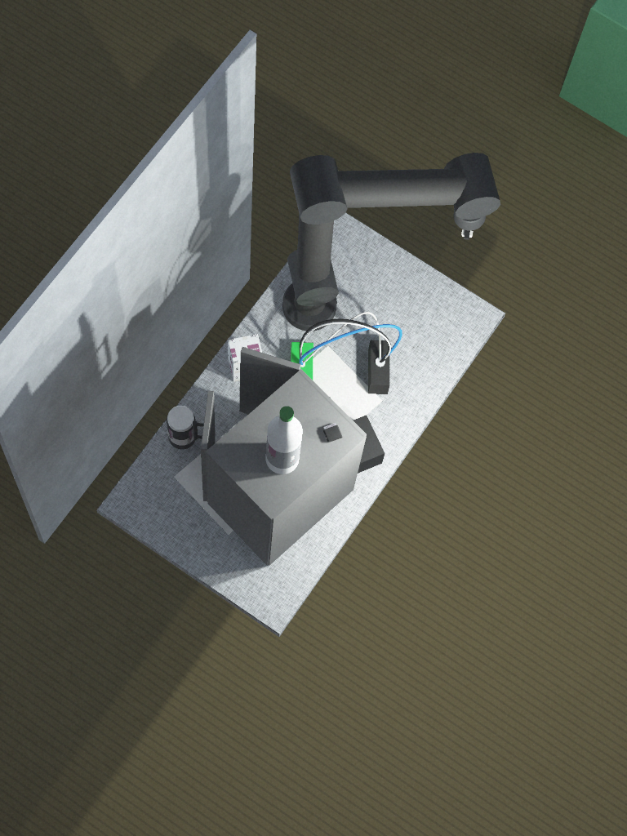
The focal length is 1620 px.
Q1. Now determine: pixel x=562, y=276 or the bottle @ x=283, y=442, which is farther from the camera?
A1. Between pixel x=562, y=276 and the bottle @ x=283, y=442, the object deeper in the scene is pixel x=562, y=276.

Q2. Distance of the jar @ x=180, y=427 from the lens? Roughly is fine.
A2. The distance from the camera to the jar @ x=180, y=427 is 399 cm.

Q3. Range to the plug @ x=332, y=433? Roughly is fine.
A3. In camera coordinates, the plug @ x=332, y=433 has a depth of 371 cm.

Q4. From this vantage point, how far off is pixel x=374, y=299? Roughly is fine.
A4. The distance from the camera to pixel x=374, y=299 is 429 cm.

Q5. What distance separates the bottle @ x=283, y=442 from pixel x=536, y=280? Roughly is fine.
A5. Going straight from the bottle @ x=283, y=442 to pixel x=536, y=280 covers 199 cm.

